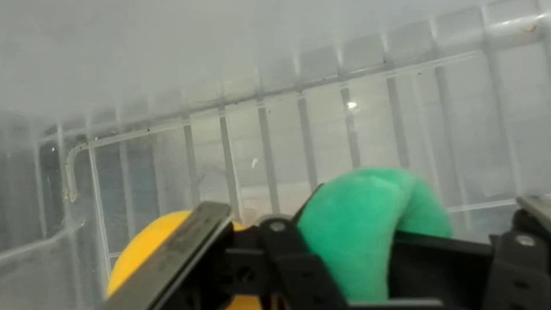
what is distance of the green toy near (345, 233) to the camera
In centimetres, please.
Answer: Estimated at 12.0 centimetres.
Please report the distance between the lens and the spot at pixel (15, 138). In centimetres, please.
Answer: It's 23.5 centimetres away.
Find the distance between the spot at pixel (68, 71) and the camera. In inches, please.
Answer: 7.0 inches from the camera.
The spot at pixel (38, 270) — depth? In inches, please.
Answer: The camera is 8.9 inches from the spot at pixel (38, 270).
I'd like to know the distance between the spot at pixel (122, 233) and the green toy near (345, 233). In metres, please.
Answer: Just about 0.156 metres.
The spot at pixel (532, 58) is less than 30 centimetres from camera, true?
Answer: yes
